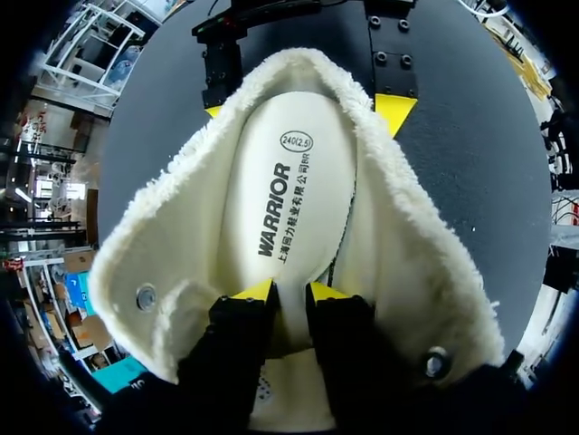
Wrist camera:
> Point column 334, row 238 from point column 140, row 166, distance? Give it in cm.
22.2 cm
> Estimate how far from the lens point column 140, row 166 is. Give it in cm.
16.8 cm
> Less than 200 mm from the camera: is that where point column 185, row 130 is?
yes
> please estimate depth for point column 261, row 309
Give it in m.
0.077 m
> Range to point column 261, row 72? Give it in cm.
7.5 cm
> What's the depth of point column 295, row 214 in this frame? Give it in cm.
9.8 cm
